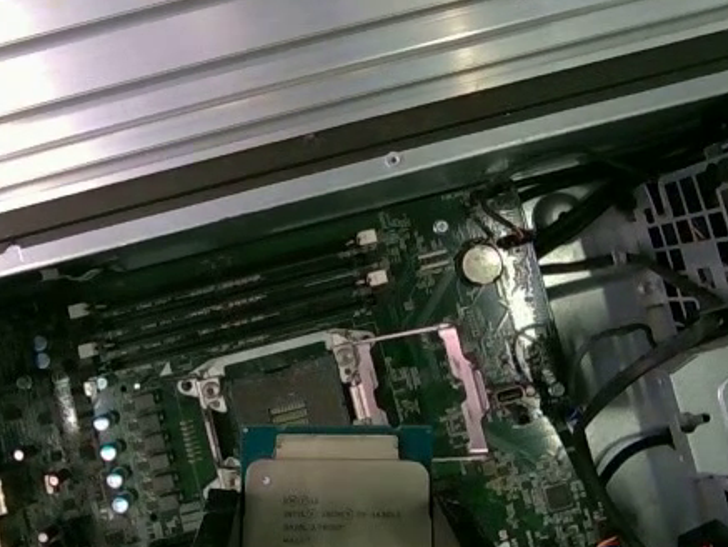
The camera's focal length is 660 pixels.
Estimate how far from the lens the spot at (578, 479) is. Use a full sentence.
The range from the camera to the spot at (578, 479) is 34.6 cm.
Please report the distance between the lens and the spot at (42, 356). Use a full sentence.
The spot at (42, 356) lies at roughly 31.7 cm from the camera.
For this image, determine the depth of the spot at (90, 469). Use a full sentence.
Seen from the camera, the spot at (90, 469) lies at a depth of 32.4 cm.
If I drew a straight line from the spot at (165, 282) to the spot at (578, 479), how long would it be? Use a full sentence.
The distance separating the spot at (165, 282) and the spot at (578, 479) is roughly 23.2 cm.
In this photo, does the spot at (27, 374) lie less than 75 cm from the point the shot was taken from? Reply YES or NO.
YES
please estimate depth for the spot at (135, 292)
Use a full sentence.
The spot at (135, 292) sits 32.9 cm from the camera.
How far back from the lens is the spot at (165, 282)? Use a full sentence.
The spot at (165, 282) is at a depth of 33.1 cm.
